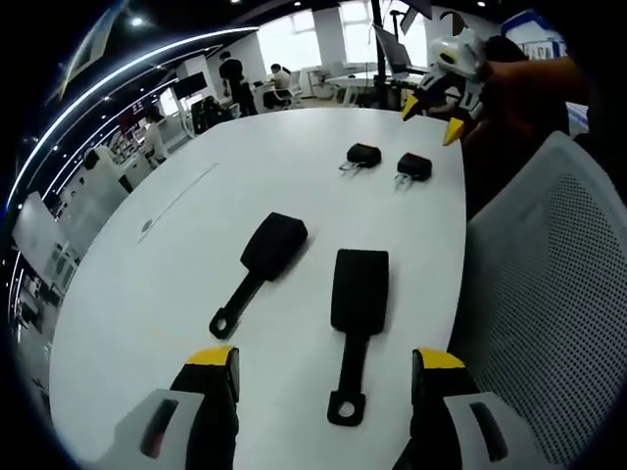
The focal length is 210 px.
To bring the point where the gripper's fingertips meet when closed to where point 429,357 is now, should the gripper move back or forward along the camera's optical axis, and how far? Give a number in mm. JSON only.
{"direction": "back", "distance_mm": 32}

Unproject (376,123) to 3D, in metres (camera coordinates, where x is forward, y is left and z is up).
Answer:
(0.471, -0.144, 0.335)

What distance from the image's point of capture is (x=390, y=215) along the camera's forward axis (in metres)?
0.254

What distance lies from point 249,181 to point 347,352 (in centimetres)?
33.6

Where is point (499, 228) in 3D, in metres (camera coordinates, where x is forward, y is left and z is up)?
(0.174, -0.202, 0.023)

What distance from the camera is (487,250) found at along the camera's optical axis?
188mm

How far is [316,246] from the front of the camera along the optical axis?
0.791 ft

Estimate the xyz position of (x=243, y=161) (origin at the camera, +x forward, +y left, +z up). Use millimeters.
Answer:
(432, 187, 206)

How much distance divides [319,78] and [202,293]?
4613 millimetres

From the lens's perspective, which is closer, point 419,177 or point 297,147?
point 419,177

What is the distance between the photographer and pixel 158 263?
271mm

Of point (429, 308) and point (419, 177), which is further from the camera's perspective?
point (419, 177)

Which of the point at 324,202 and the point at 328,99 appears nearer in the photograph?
the point at 324,202

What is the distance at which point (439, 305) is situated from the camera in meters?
0.175

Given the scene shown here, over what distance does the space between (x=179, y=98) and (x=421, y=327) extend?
163.09 inches

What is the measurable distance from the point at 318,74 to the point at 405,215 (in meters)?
4.541

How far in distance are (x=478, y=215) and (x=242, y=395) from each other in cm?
34.3

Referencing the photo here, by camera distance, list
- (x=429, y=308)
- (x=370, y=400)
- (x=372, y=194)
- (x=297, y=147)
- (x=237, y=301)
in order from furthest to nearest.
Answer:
(x=297, y=147) > (x=372, y=194) > (x=237, y=301) > (x=429, y=308) > (x=370, y=400)

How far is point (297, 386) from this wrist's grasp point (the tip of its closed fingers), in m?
0.075

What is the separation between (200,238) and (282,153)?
25.5 centimetres

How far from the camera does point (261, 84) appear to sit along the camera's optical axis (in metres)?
3.050

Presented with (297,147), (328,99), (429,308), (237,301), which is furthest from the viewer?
(328,99)

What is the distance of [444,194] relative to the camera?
267 mm

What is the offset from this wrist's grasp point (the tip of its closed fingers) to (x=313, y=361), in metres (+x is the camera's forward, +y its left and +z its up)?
(0.048, 0.012, -0.041)

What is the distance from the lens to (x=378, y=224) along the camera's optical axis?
0.815 feet

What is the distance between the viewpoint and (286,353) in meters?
0.171

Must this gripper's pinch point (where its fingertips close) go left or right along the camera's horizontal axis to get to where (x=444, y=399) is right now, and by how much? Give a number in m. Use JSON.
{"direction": "right", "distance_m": 0.043}
